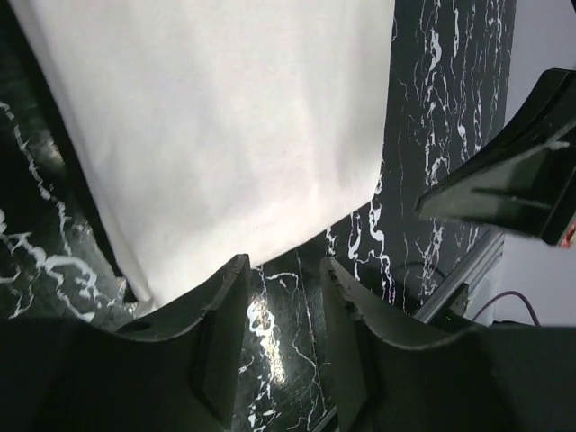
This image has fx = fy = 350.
In the gripper's forward direction, the gap from the tips to the white cloth @ (225, 119) measures 9.1 centimetres.
The horizontal offset in the image from the tool tip to the white cloth @ (225, 119) is 3.5 centimetres to the left.
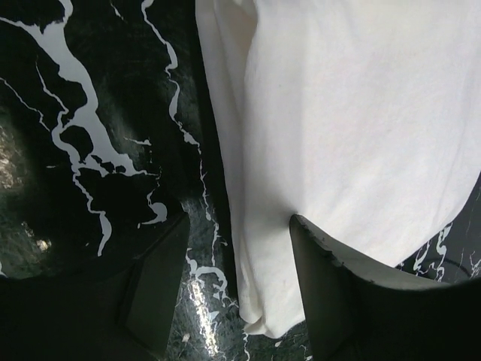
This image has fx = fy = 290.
In the gripper's forward direction, the gap from the tips to the white cloth @ (346, 101) measures 4.6 centimetres.
The horizontal offset in the image from the tool tip to the white cloth @ (346, 101) is 5.5 centimetres to the right.
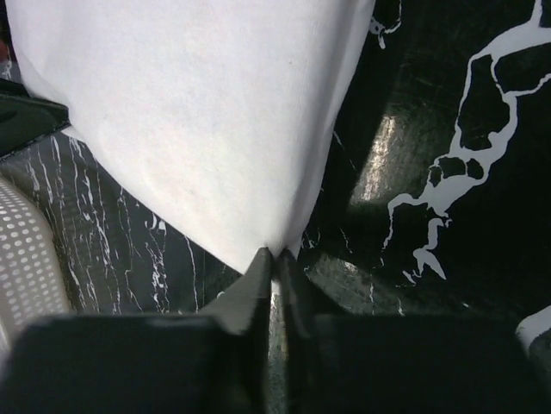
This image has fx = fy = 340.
In the gripper's forward direction, the gap from the tips to the white cloth @ (205, 103) measures 5.6 centimetres.
The horizontal offset in the image from the tool tip to the white cloth @ (205, 103) is 3.2 centimetres to the left.
